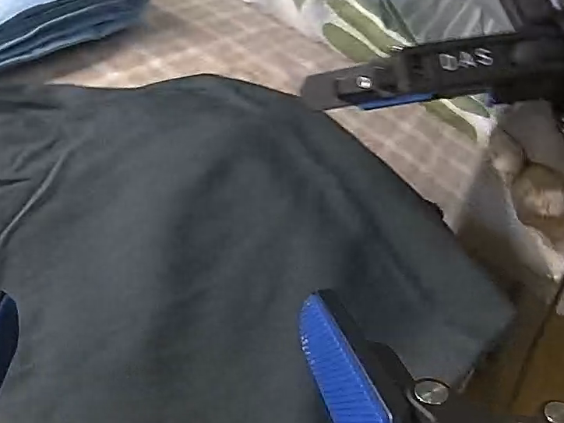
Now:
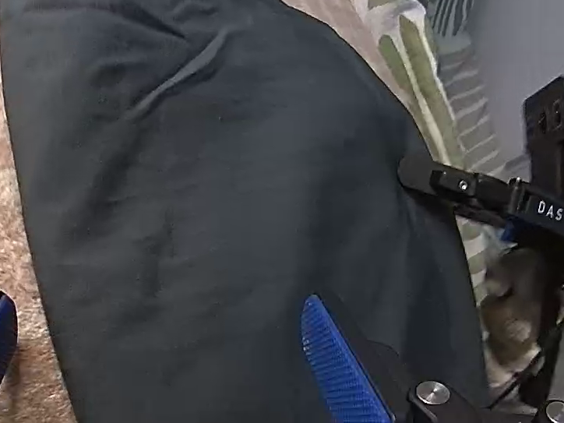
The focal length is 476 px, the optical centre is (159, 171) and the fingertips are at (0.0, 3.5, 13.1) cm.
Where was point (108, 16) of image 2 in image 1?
out of view
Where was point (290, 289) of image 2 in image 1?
[144, 328]
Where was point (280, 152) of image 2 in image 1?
[127, 221]
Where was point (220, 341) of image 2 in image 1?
[83, 383]
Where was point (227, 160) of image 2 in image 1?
[76, 251]
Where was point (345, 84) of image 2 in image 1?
[209, 122]
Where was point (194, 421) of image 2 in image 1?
out of view
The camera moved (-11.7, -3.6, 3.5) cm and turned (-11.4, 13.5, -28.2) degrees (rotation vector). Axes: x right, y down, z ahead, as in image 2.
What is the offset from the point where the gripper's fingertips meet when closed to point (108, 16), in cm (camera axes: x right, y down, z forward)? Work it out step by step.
Same point in image 1: out of view, so can't triangulate
Depth by eye ≈ 17.2 cm
Right of the camera ≈ -1.9 cm
Down from the camera ≈ -5.8 cm
From the fingertips = (right, down, depth) − fingertips = (-1.9, -5.8, 17.2) − (0.0, 3.5, 13.1) = (-1.9, -9.3, 4.1) cm
Between the fingers? no
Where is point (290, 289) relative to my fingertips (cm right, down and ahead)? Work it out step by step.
Same point in image 1: (144, 328)
Lens distortion: small
Corrected for the turn = (144, 328) rotated by (11.4, -13.5, 28.2) degrees = (-16, 184)
Shift in x = -16 − 290 = -306 px
Pixels from centre = -16 − 159 = -175 px
Depth = (focal length × move right − pixels from centre × move ahead) / shift = (476 × (-11.7) − (-175) × 3.5) / (-306) = (-5569.2 − (-612.5)) / (-306) = -4956.7 / (-306) = 16.2 cm
Right of the camera ≈ 4.7 cm
Down from the camera ≈ 4.2 cm
From the fingertips = (right, down, depth) − fingertips = (4.7, 4.2, 16.2) − (0.0, 3.5, 13.1) = (4.7, 0.7, 3.1) cm
Between the fingers? no
